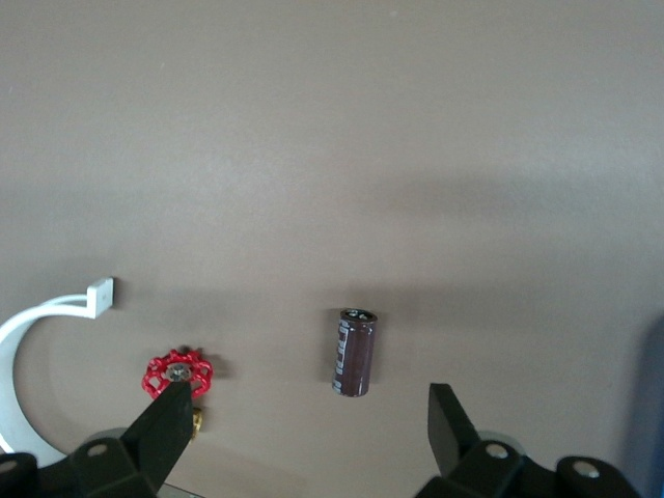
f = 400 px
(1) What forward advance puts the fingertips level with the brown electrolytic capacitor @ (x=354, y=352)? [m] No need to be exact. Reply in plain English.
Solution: The remaining forward travel before the fingers are even with the brown electrolytic capacitor @ (x=354, y=352) is 0.14 m.
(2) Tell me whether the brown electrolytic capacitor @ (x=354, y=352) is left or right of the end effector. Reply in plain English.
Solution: In this image, the brown electrolytic capacitor @ (x=354, y=352) sits on the gripper's right.
